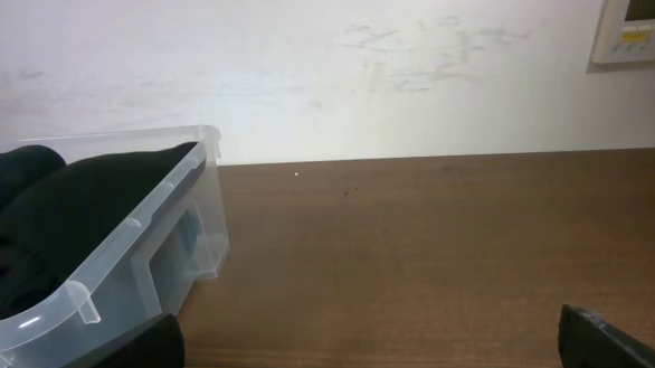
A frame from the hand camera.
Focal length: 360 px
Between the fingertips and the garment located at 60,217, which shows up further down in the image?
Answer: the fingertips
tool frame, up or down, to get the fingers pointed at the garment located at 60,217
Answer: down
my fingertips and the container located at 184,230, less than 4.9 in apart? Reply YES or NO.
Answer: NO
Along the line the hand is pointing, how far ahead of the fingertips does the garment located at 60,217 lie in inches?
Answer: 5.3
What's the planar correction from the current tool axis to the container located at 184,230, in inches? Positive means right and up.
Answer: [-6.0, -3.5]
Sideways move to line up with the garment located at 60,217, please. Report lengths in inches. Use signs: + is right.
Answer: -7.6
